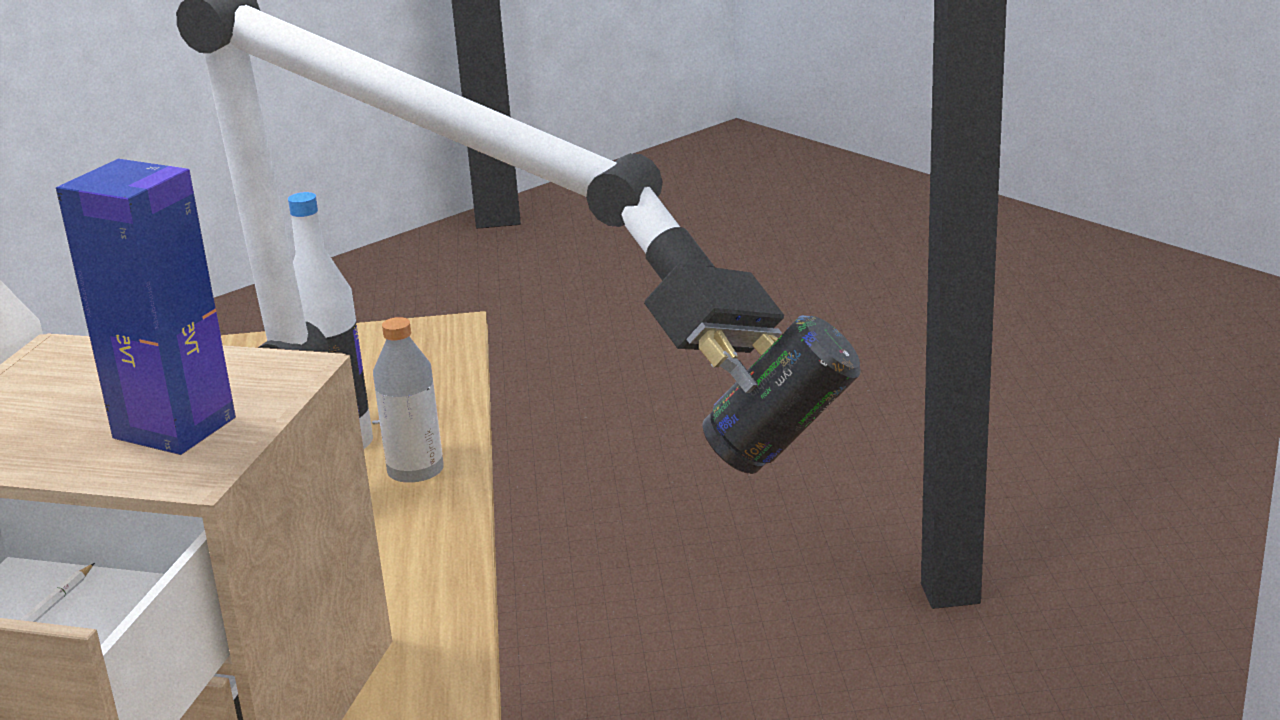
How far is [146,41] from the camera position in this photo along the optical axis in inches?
164.00

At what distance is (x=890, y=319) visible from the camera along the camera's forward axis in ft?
13.632

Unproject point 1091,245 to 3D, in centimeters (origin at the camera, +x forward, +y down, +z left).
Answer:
(449.8, -31.0, -122.3)

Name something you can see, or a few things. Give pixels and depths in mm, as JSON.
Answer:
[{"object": "bottle", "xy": [407, 406], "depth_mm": 1785}, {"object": "jar", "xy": [782, 394], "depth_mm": 1430}]

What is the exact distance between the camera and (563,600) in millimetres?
3138

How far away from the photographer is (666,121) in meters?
5.429

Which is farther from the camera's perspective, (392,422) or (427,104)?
(392,422)

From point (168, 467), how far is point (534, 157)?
470 mm

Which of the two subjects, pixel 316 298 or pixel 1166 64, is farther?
pixel 1166 64

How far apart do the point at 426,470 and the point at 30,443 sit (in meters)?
0.567

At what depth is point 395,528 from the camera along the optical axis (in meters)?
1.743

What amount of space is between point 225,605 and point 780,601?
194.4cm

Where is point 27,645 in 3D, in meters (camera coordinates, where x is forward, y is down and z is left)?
(1.115, 0.192, 0.411)

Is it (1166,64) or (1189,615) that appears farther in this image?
(1166,64)

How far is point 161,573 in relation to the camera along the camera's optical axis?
1.399 m

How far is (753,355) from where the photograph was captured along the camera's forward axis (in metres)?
4.018

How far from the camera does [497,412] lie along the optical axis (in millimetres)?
3830

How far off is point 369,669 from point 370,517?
142 millimetres
